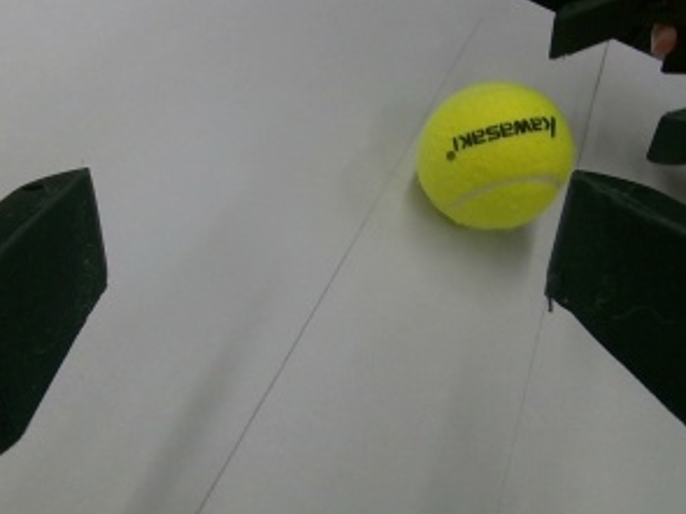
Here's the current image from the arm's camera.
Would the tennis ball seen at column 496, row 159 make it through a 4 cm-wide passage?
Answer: No.
